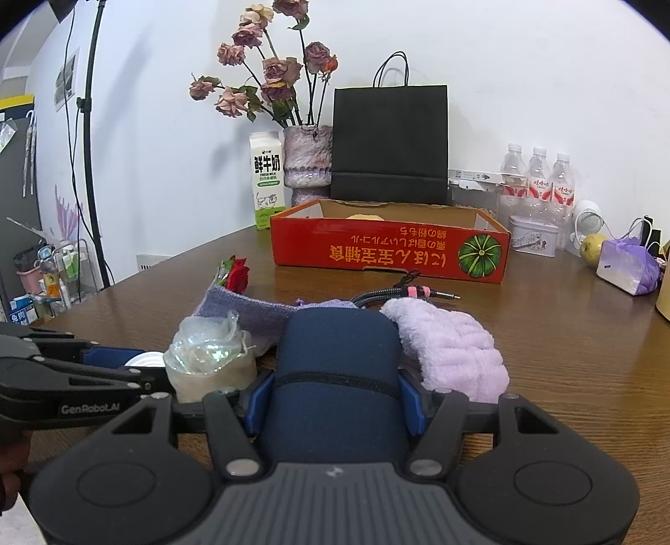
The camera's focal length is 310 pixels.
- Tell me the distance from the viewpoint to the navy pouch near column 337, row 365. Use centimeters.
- Somewhere near 12.0 centimeters.
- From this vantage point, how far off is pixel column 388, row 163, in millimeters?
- I'd say 601 millimeters.
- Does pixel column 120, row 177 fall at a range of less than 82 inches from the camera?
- Yep
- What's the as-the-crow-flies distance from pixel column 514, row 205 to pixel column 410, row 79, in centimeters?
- It comes to 38.8 centimeters.
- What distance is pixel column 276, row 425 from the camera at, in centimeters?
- Estimated at 9.9 centimeters.
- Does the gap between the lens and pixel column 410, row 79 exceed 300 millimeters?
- Yep
